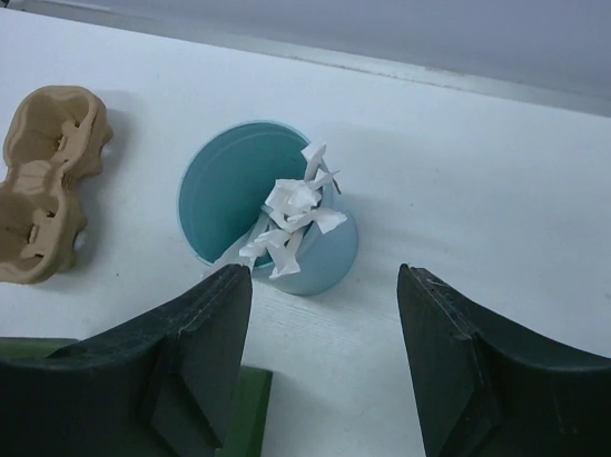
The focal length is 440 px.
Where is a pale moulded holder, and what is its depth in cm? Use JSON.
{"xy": [30, 219], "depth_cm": 47.9}
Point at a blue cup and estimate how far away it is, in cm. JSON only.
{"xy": [230, 176], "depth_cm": 33.6}
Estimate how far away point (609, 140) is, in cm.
40.5
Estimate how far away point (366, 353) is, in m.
0.390
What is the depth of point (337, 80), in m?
0.479
